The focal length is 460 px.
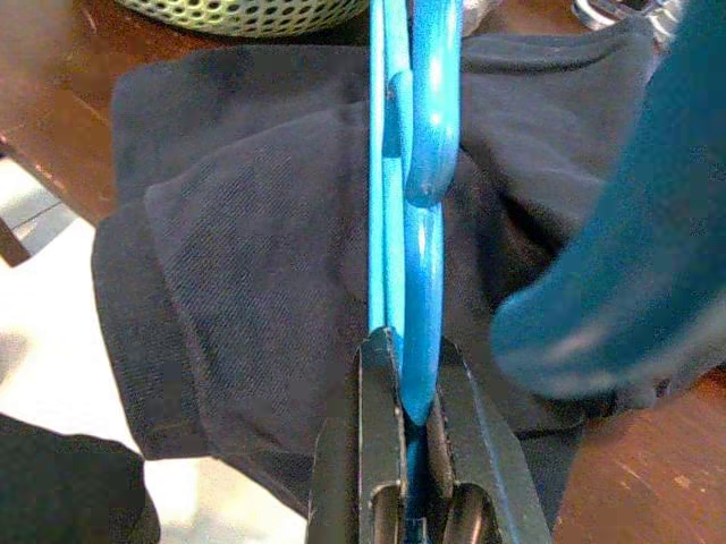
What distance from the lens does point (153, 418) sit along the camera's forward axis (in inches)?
5.30

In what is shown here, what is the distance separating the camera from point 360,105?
0.650 feet

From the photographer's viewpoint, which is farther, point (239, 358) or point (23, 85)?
point (23, 85)

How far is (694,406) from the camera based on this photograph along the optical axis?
7.76 inches

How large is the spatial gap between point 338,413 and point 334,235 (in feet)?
0.288

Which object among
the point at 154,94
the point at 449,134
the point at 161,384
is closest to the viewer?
the point at 449,134

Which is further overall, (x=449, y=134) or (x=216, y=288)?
(x=216, y=288)

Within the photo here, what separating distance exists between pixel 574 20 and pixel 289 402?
0.387 m

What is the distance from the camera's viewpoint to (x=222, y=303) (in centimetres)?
14.7

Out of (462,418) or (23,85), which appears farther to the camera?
(23,85)

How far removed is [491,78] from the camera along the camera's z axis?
0.234 metres

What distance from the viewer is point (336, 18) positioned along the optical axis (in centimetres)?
28.6

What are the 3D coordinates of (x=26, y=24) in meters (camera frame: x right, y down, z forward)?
(-0.186, -0.134, 0.254)

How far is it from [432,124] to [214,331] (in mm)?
107

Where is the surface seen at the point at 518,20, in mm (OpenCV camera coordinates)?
(120, -189, 352)

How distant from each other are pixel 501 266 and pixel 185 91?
17.8 cm

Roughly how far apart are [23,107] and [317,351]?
20.3 cm

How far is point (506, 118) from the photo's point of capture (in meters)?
0.216

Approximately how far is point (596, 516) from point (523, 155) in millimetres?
140

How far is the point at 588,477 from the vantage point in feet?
0.558

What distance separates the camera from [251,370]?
14.2 centimetres

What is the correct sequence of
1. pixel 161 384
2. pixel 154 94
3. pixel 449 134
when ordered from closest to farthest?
1. pixel 449 134
2. pixel 161 384
3. pixel 154 94

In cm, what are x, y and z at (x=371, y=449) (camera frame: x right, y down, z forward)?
(0.1, 2.6, 6.6)
